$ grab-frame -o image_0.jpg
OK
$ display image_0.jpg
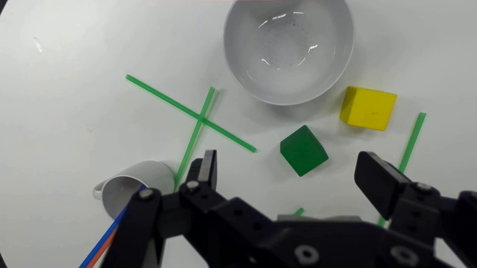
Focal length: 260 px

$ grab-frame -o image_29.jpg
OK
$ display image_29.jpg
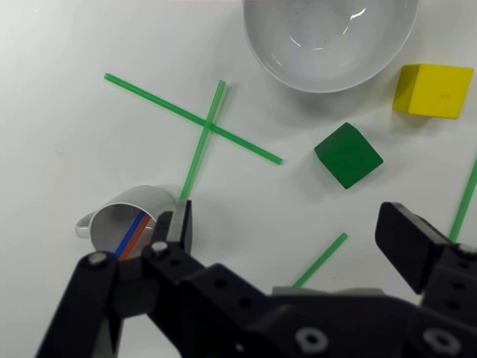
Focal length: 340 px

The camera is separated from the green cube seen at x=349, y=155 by 37.8 centimeters.
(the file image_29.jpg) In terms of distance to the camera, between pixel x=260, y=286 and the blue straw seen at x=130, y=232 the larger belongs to pixel x=260, y=286.
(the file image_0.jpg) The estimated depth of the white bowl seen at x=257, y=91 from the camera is 34.1 centimeters.
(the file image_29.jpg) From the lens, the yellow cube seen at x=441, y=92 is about 35.2 centimeters away.
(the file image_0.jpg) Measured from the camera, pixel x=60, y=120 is 47.9 centimeters away.
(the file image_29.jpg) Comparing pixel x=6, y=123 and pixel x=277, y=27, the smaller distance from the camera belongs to pixel x=277, y=27.
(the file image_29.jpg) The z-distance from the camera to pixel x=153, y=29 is 40.4 centimeters.
